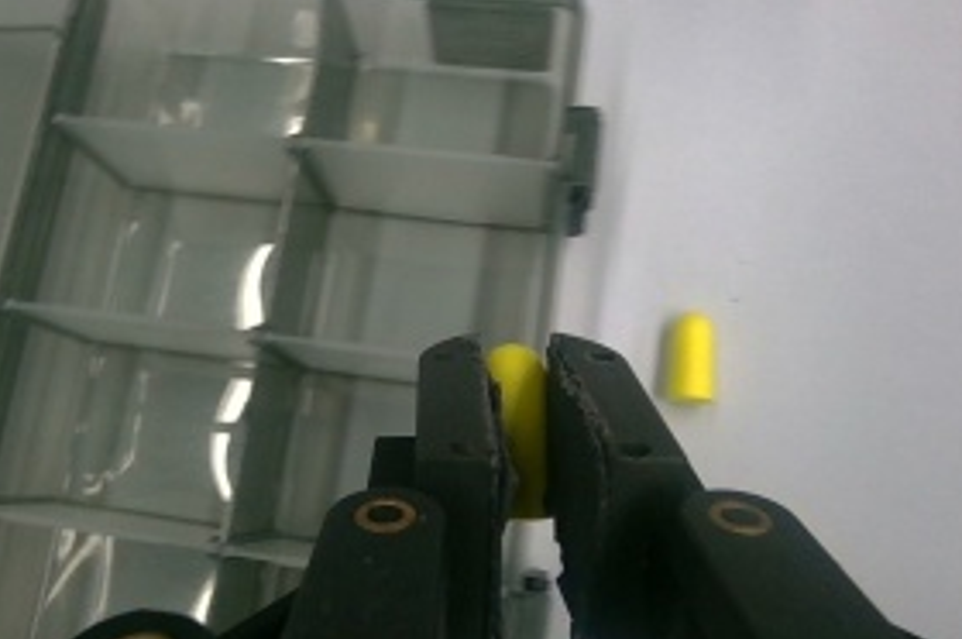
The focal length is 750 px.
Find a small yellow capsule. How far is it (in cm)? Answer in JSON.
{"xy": [688, 355], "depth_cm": 19.7}
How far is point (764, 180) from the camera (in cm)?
21.6
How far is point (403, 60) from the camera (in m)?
0.223
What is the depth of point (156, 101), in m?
0.229
